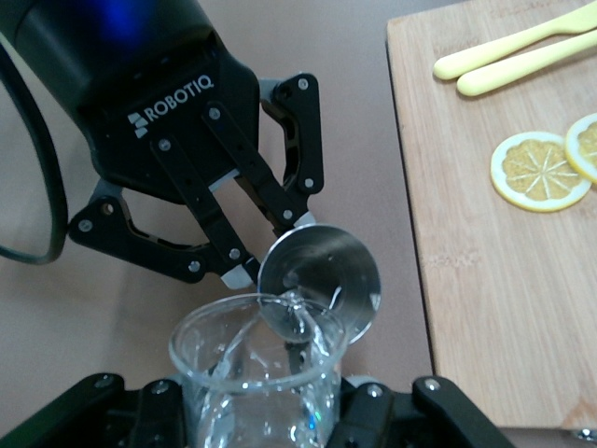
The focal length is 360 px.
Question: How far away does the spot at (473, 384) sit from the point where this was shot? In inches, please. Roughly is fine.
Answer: approx. 8 in

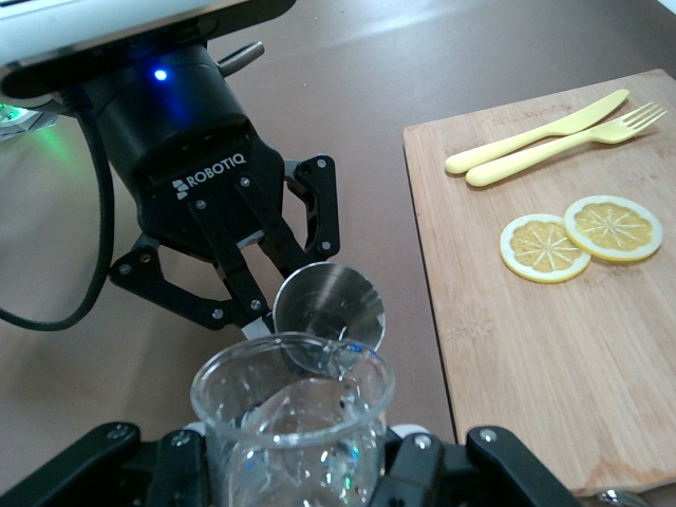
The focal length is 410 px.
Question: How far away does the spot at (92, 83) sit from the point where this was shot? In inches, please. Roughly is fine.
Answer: approx. 7 in

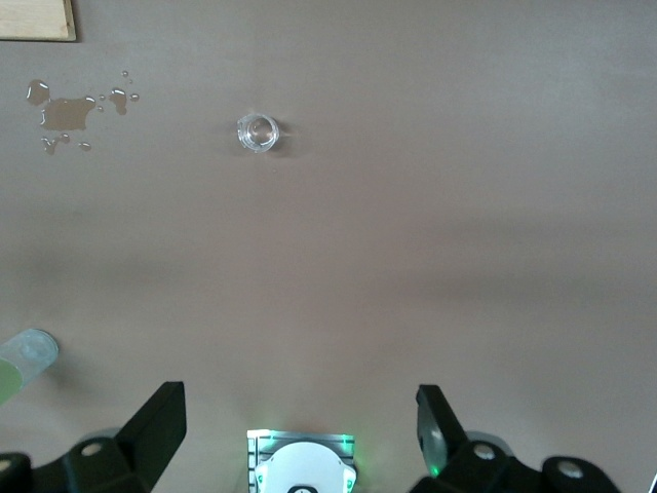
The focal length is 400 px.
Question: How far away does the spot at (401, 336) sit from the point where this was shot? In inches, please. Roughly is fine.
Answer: approx. 26 in

